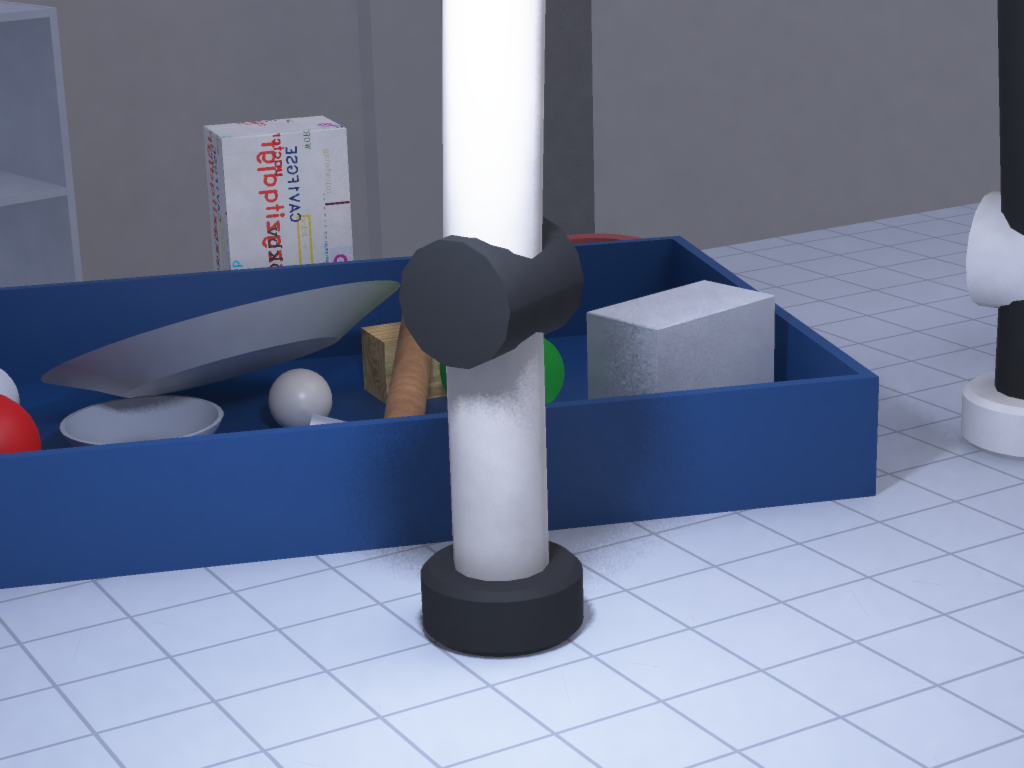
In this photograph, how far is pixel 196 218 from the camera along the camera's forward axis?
411.1 cm

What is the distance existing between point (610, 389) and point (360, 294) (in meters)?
0.174

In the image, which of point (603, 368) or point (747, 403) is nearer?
point (747, 403)

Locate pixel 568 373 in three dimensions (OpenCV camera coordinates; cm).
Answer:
(4.1, -0.8, 139.5)

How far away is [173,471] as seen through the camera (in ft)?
3.432

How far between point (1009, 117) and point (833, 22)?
2.849m

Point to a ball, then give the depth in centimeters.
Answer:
[299, 398], 125.8 centimeters

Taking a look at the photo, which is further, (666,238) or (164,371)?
(666,238)

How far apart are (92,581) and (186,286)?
0.407 meters

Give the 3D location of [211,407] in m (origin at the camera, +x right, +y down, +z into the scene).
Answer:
(-0.199, 0.016, 1.260)

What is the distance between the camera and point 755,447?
111.7 centimetres

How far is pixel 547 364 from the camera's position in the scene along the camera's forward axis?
1.197 meters

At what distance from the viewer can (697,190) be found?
4.028 meters

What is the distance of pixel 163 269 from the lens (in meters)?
4.150

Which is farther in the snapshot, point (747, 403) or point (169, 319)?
point (169, 319)

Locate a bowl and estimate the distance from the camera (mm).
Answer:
[141,420], 1276 mm

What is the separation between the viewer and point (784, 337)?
1.252 metres

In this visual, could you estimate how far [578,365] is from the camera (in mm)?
1414

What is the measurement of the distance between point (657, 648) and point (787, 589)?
0.102 meters
